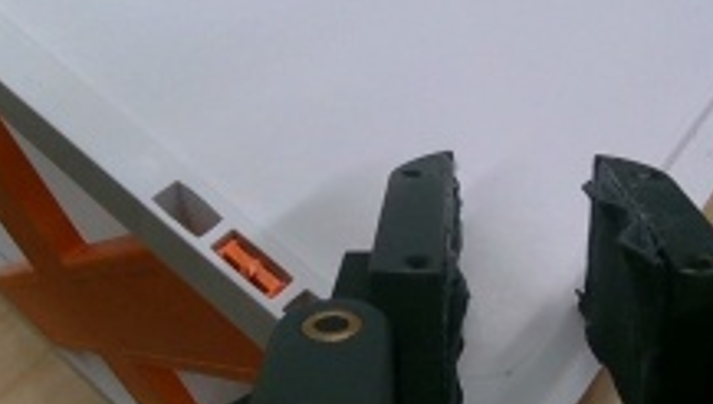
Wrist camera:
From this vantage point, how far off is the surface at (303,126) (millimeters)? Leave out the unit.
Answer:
117
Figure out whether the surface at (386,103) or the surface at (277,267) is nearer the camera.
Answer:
surface at (277,267)
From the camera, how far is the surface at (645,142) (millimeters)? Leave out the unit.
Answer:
125
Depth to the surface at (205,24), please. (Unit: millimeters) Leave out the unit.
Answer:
131
